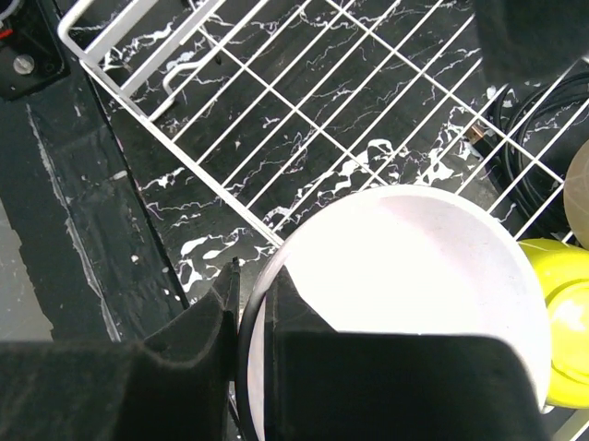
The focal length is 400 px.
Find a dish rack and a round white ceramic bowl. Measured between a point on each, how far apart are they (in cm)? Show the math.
Dish rack: pixel (180, 66), depth ≈ 34.6 cm
Round white ceramic bowl: pixel (405, 263), depth ≈ 15.4 cm
Offset across the image ≈ 20.3 cm
Depth offset = 34.6 - 15.4 = 19.2 cm
Straight-line distance = √(offset across the image² + depth offset²) = √(20.3² + 19.2²) = 27.9 cm
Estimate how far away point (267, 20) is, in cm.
36.4
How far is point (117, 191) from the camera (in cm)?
36.1
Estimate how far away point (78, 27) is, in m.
0.379
